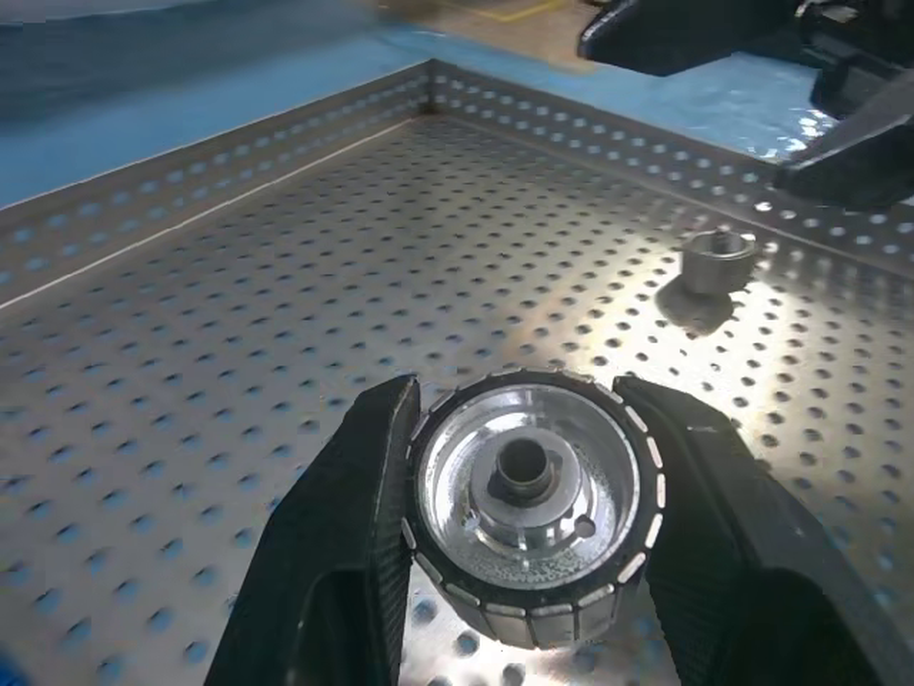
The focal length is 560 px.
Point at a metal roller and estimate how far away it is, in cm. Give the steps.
Position in the image: (524, 496)
Endpoints: (524, 646), (545, 372)
Size in the image = sqrt((545 - 524)^2 + (646 - 372)^2) = 275 px
Physical size: about 3.9 cm
Depth = focal length * physical size / size in the image = 560 * 3.9 / 275 = 7.9 cm
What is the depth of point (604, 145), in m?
0.389
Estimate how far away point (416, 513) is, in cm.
7.9
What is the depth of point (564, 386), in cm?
8.6
